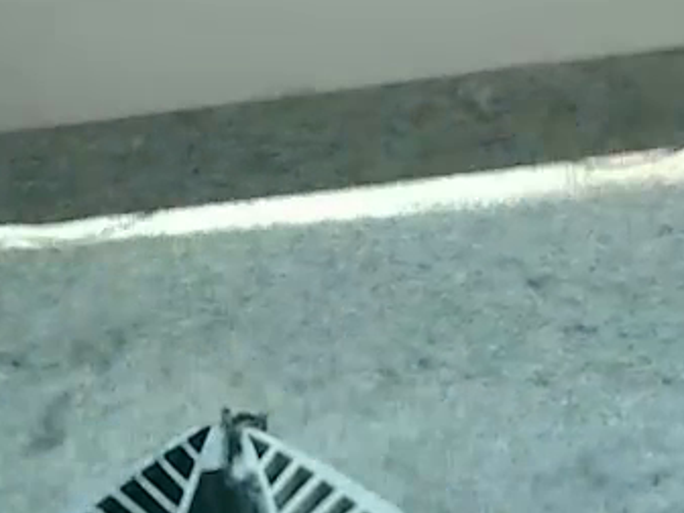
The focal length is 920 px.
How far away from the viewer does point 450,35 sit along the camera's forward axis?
1.594 ft

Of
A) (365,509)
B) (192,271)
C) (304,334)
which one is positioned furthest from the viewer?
(192,271)

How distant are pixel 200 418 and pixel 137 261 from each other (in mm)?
100

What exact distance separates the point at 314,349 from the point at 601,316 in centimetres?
10.5

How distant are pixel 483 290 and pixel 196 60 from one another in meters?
0.211

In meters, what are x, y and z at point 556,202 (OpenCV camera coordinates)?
(0.091, -0.023, 0.398)

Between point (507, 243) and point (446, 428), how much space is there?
10.4 cm

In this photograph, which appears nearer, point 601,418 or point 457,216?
point 601,418

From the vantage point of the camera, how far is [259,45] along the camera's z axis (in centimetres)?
47.6

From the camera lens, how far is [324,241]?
389 mm

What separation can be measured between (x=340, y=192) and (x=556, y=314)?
0.120 m

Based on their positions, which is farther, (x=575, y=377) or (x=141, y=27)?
(x=141, y=27)

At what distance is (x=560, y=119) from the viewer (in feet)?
1.484

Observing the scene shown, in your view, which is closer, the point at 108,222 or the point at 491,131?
the point at 108,222

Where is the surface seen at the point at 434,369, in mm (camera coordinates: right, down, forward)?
(33, 40, 324)

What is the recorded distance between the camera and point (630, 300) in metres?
0.347

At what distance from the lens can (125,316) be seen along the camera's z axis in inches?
14.04

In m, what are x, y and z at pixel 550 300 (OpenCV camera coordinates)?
(0.078, 0.017, 0.349)

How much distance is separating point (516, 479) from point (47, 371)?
0.568 feet

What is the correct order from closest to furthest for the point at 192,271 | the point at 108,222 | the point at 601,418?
the point at 601,418, the point at 192,271, the point at 108,222

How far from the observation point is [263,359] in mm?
333

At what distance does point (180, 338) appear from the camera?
1.131ft

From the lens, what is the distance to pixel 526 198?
1.321ft
